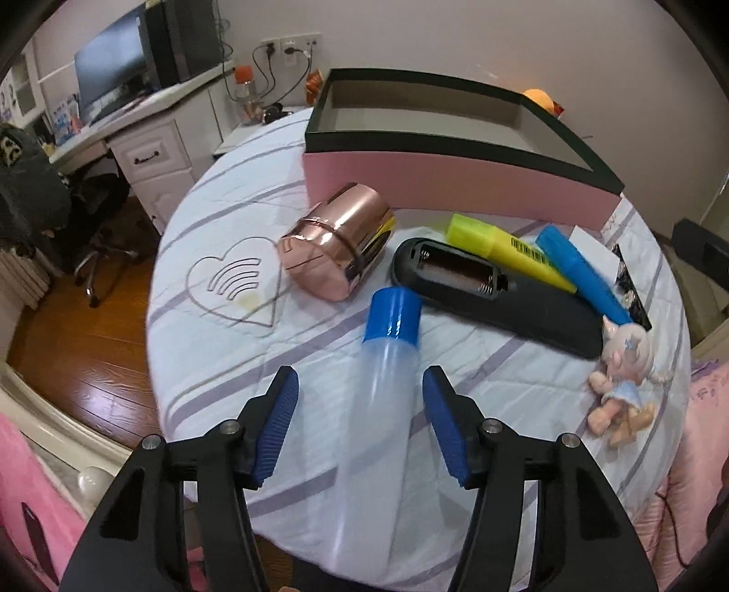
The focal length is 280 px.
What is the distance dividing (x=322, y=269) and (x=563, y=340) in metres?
0.142

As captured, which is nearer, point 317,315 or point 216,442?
point 216,442

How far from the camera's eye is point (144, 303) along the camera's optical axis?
97.4 centimetres

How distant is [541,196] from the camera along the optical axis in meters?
0.176

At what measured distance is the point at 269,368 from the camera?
128 mm

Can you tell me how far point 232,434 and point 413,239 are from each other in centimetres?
13.5

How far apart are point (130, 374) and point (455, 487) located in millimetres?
1181

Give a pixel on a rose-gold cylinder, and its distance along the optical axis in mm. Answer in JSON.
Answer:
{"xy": [337, 242], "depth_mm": 127}

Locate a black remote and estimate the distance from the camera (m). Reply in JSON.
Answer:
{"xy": [501, 301], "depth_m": 0.138}

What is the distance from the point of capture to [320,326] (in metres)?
0.141

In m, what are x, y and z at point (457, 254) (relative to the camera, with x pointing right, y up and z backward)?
(0.058, 0.026, -0.154)

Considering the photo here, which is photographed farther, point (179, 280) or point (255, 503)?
point (179, 280)

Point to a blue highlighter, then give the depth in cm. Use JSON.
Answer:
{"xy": [579, 273], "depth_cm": 14.0}

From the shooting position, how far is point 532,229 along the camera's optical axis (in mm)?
188

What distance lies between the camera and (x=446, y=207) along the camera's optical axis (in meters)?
0.193

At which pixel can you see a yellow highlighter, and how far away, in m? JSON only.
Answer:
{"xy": [506, 251], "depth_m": 0.158}

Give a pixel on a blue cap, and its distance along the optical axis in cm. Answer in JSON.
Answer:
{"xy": [392, 317], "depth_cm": 11.7}

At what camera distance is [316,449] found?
4.24 inches

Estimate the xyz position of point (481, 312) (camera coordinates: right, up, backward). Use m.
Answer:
(0.065, -0.007, -0.138)

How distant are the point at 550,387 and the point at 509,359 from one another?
31 millimetres

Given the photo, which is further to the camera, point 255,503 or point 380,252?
point 380,252

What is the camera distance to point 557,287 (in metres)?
0.151
